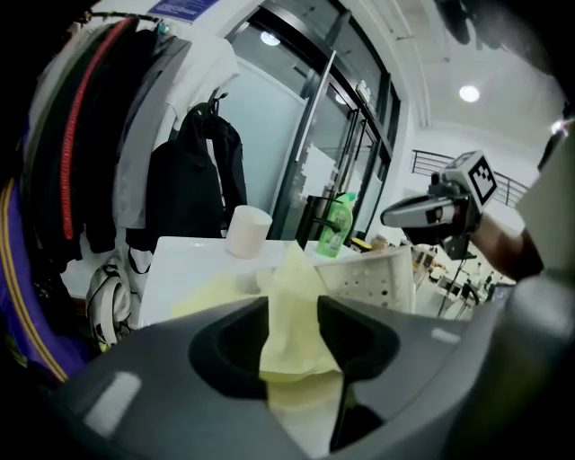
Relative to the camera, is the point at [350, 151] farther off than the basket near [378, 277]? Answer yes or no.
yes
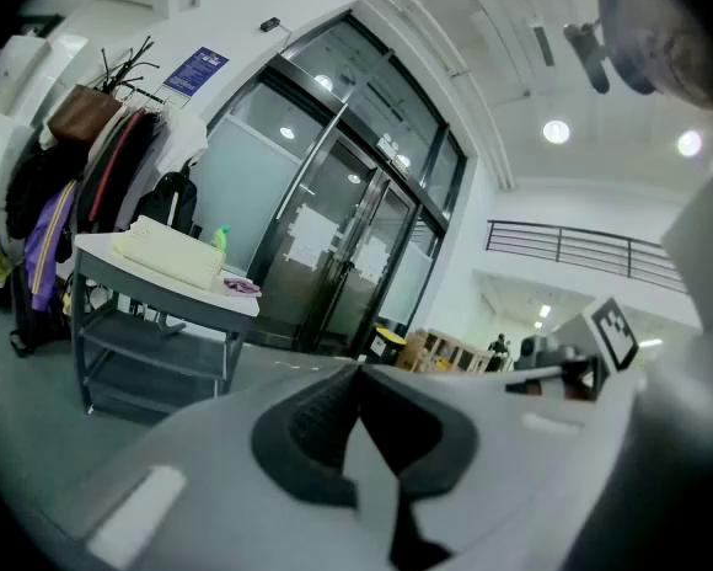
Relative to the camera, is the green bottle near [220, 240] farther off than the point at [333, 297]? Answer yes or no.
no
